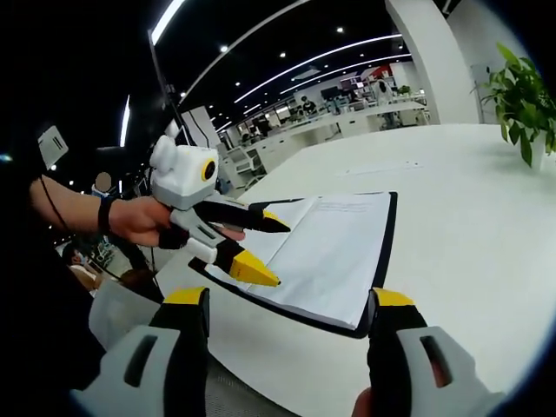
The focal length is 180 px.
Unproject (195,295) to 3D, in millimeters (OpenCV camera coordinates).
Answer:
(-48, 44, 81)

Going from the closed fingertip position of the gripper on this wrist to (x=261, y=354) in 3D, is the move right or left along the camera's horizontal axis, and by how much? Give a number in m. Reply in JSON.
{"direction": "left", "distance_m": 0.035}

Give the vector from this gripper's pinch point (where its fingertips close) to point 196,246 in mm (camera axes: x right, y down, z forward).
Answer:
(-91, -29, 38)

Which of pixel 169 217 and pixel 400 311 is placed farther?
pixel 169 217

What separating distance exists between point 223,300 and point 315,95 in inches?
251.35

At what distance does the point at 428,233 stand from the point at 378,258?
10.3 cm

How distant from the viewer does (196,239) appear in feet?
0.54

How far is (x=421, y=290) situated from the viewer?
0.17 metres

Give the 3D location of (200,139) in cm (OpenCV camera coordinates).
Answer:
(-210.5, -181.6, 393.3)

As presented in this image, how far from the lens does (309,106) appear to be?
5054 millimetres

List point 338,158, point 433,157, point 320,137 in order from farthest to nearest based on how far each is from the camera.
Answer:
point 320,137, point 338,158, point 433,157

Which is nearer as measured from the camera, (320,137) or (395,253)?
(395,253)

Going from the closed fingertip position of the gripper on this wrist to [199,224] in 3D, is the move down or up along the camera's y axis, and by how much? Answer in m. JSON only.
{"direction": "up", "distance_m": 0.049}

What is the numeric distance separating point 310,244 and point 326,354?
7.76 inches

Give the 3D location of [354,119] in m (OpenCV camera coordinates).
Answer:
(0.878, -1.197, 2.018)

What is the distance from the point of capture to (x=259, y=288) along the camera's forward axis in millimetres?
278

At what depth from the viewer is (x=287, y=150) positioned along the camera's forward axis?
2688mm

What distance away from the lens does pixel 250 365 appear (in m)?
0.17

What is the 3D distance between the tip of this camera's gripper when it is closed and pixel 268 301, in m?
0.15

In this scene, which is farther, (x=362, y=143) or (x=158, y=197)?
(x=362, y=143)

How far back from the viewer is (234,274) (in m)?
0.17

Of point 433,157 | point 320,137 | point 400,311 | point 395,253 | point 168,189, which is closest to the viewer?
point 400,311

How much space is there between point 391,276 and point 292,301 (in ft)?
0.46

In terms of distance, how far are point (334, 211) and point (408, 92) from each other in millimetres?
5659

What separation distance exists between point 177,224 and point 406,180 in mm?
473

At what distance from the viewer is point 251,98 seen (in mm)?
4818

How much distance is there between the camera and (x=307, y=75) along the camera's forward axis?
15.746 ft
